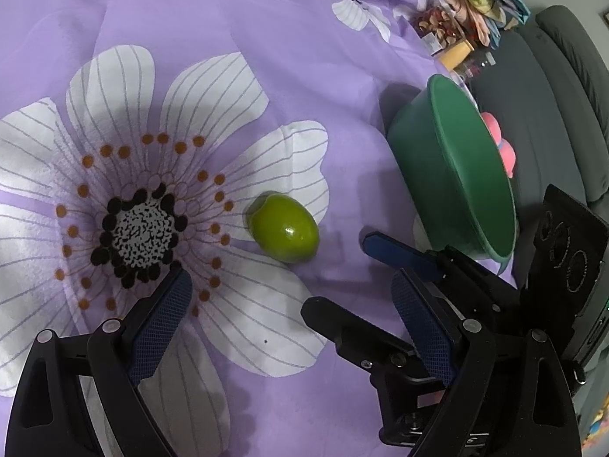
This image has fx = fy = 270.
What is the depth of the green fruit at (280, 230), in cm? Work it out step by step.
True size ~ 3.3 cm
Edge pixels: (260, 246), (307, 210)
Apparent size = sqrt((307 - 260)**2 + (246 - 210)**2) = 59 px
Distance = focal length * true size / apparent size = 270 * 3.3 / 59 = 15.1 cm
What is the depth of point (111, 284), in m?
0.104
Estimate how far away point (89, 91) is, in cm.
10.5
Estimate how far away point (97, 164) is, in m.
0.095
